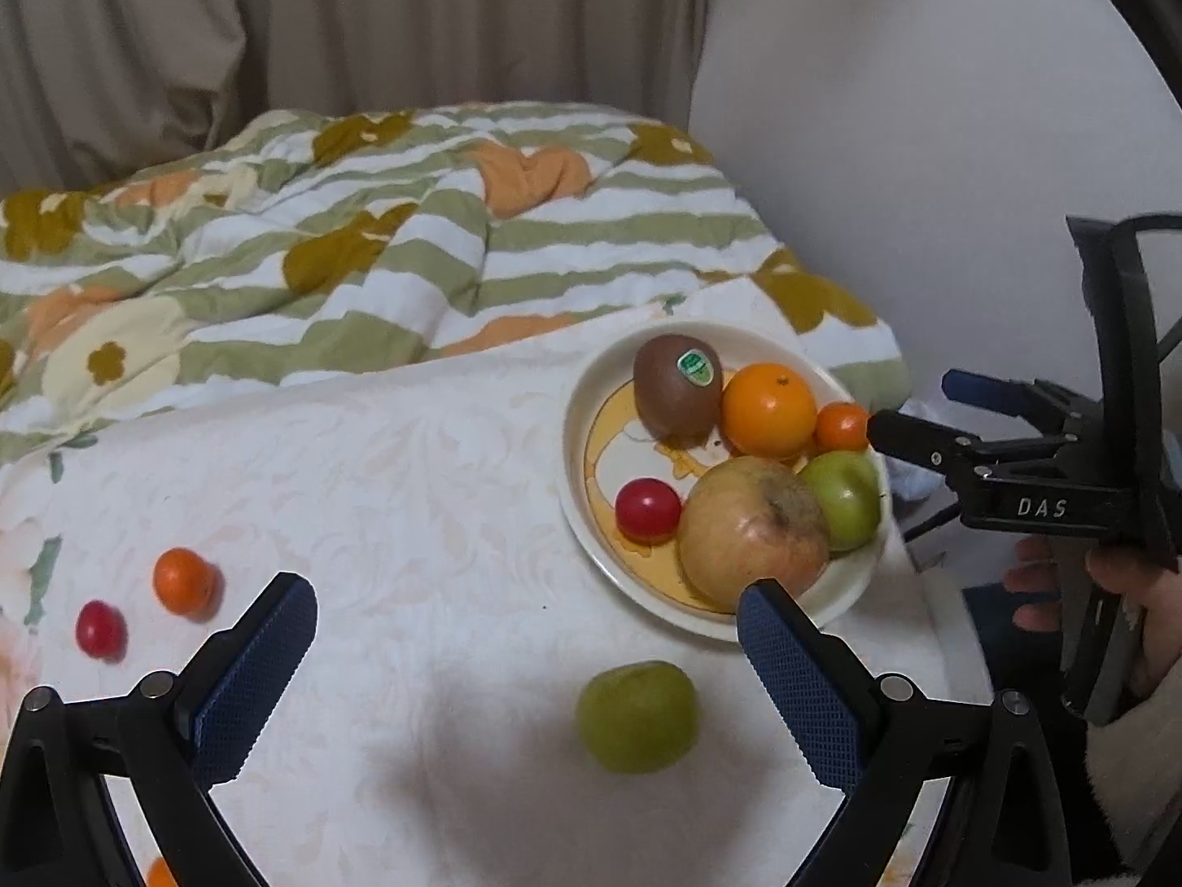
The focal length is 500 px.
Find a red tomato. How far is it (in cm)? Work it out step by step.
Location: (647, 509)
Opposite edges: (647, 478), (647, 546)
Span in the image = 546 - 478 = 68 px
Physical span ≈ 3.3 cm
Depth = focal length · physical span / span in the image = 500 · 3.3 / 68 = 24.3 cm
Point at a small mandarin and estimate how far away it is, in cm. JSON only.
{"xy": [182, 582], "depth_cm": 19.8}
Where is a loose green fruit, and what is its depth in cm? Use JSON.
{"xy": [636, 717], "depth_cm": 16.4}
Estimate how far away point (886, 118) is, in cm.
53.4
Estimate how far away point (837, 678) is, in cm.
6.6
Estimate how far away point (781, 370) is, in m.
0.254
